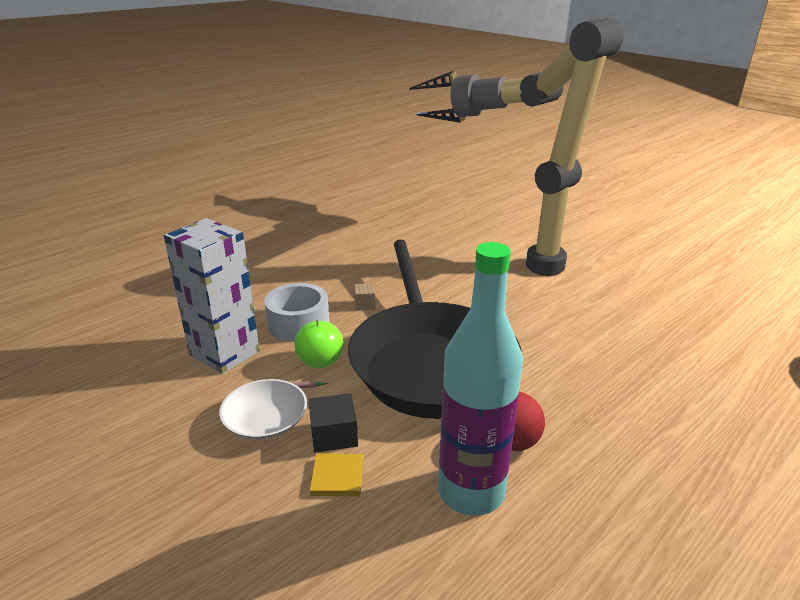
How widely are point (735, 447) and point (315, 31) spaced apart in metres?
3.532

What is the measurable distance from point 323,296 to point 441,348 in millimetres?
202

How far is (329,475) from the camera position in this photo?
70.5 cm

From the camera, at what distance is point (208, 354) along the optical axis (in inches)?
34.51

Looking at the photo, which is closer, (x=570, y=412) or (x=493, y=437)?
(x=493, y=437)

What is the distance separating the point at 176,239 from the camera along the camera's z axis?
2.630 feet

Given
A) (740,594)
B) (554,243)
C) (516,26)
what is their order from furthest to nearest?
(516,26) > (554,243) > (740,594)

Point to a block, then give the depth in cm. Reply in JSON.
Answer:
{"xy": [333, 422], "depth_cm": 73.3}

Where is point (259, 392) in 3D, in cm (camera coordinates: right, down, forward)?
(-18.6, 12.3, 82.2)

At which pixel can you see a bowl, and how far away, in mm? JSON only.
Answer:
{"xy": [263, 408], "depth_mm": 809}

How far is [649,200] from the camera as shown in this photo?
4.714 feet

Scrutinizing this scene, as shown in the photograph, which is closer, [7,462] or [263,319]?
[7,462]

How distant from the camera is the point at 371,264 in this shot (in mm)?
1161

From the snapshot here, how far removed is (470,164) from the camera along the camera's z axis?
1648mm

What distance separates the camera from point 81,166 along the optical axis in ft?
5.323

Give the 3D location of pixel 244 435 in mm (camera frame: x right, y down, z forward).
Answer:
(-185, 161, 736)

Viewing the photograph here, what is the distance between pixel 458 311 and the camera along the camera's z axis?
0.951m

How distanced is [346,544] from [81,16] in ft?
15.420

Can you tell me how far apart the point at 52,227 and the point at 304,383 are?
0.793 metres
